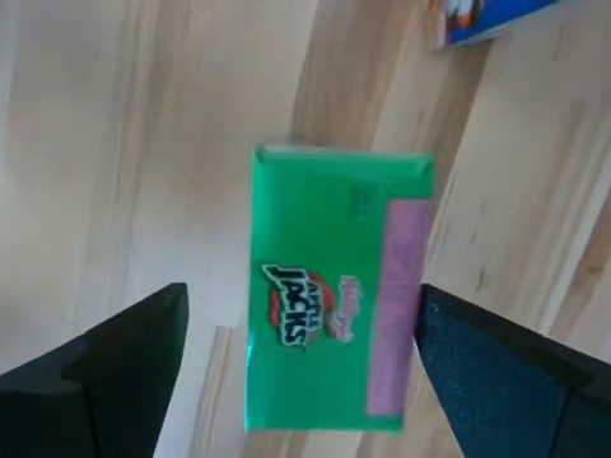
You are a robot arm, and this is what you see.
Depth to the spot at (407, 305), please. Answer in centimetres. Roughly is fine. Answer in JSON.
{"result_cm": 10}
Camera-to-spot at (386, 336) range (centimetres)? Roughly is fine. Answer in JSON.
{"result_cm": 10}
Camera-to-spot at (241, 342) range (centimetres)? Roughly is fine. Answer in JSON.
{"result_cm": 23}
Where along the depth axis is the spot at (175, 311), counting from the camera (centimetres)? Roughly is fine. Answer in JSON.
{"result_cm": 9}
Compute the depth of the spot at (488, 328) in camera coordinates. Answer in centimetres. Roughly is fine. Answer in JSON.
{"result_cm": 8}
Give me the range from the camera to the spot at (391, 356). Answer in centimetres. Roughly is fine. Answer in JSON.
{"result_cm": 10}
